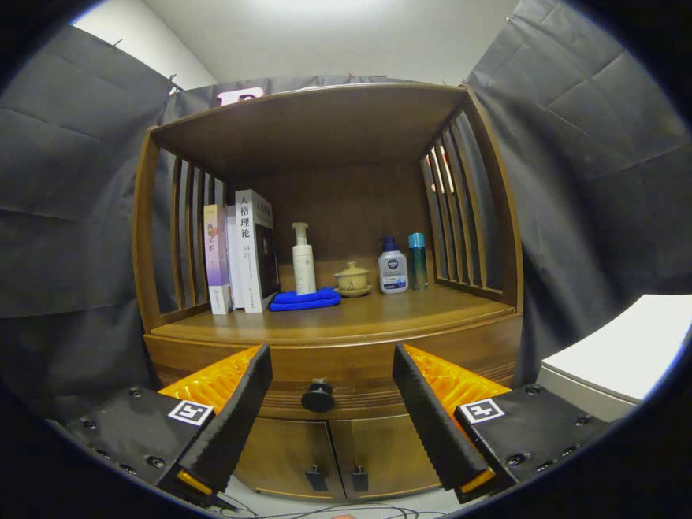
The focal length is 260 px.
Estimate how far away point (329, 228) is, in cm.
65.7
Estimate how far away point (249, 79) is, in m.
1.54
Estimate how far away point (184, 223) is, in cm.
46.7
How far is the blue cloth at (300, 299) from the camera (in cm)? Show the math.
Real span ≈ 13.0 cm
Edges: (271, 303), (340, 295)
Apparent span = √((340 − 271)² + (303 − 295)²) = 69 px
Depth = focal length × real span ÷ apparent span = 260 × 13.0 ÷ 69 = 49.0 cm
